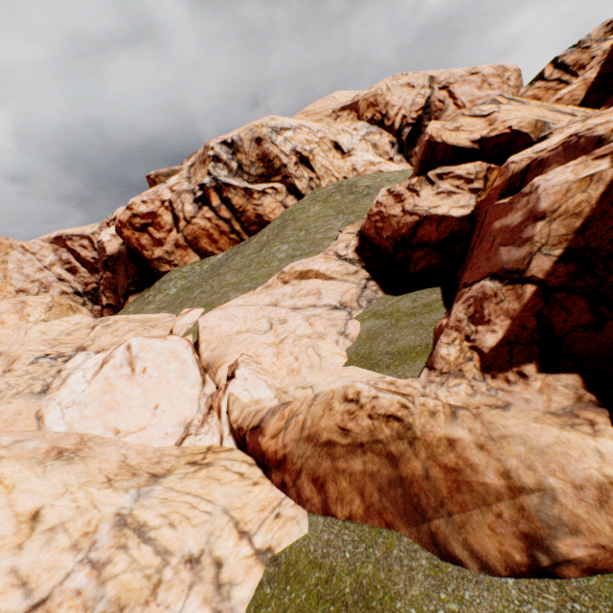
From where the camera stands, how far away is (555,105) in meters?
16.4

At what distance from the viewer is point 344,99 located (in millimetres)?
59188

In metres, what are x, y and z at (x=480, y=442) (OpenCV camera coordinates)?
(2.52, 1.98, 4.44)

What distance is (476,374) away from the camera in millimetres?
6469

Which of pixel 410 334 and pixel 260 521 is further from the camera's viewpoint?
pixel 410 334

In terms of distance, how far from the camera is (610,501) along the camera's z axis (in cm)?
339

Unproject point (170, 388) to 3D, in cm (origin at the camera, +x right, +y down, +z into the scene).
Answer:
(-411, 248, 930)

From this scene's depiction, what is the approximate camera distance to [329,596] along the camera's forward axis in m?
4.42

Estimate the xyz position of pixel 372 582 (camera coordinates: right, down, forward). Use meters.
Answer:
(0.92, 3.86, 4.28)

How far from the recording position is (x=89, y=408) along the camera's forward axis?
334 inches

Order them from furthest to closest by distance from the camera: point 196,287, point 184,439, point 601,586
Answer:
1. point 196,287
2. point 184,439
3. point 601,586

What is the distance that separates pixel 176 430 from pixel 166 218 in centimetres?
3943

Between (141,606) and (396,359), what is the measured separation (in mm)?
7469

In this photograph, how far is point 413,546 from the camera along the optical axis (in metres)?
4.41

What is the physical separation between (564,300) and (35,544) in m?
10.00

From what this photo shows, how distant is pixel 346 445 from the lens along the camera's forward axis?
5.67 meters

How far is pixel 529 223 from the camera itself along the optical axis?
7.28 m

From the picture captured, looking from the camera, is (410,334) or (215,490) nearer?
(215,490)

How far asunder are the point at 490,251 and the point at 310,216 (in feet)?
78.5

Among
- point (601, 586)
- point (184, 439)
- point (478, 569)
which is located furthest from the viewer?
point (184, 439)

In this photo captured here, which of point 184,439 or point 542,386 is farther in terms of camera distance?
point 184,439

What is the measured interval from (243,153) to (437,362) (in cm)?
4166

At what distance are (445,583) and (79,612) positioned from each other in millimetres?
5079
